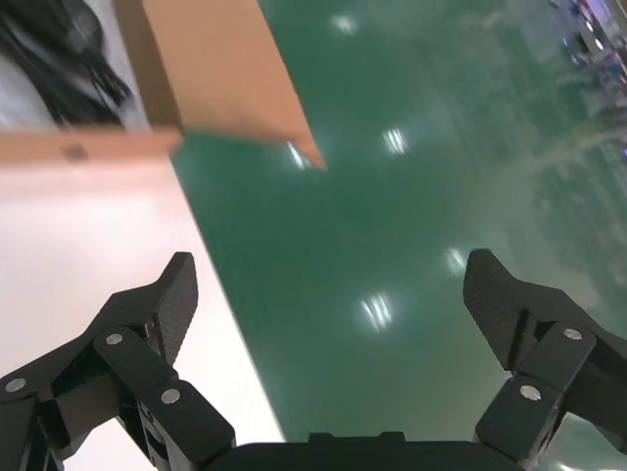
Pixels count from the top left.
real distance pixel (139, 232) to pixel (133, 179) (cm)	5.4
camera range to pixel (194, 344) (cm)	38.2
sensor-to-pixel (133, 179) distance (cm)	40.3
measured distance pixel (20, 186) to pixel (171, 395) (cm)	33.1
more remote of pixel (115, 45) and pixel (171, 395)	pixel (115, 45)
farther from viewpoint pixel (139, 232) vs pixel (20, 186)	pixel (139, 232)
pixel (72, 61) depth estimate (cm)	37.6
